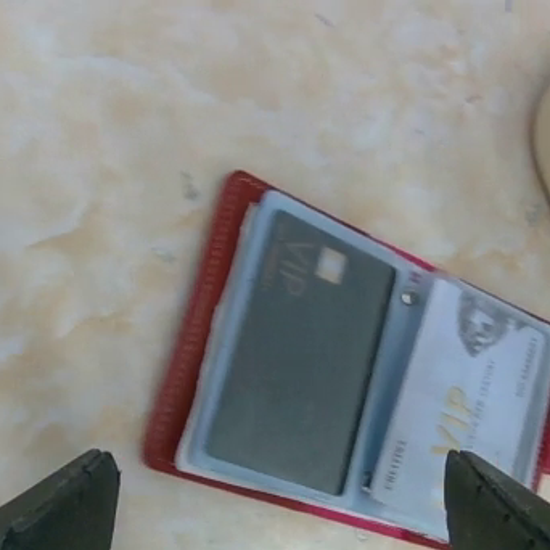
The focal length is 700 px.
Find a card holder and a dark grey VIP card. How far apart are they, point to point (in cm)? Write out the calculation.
Card holder: pixel (307, 372), depth ≈ 23.2 cm
Dark grey VIP card: pixel (288, 415), depth ≈ 22.7 cm
Difference in the image plane ≈ 1.6 cm
Depth difference = 23.2 − 22.7 = 0.5 cm
Straight-line distance = √(difference in the image plane² + depth difference²) = √(1.6² + 0.5²) = 1.7 cm
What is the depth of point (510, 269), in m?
0.290
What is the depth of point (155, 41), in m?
0.231
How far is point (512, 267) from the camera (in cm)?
29.0
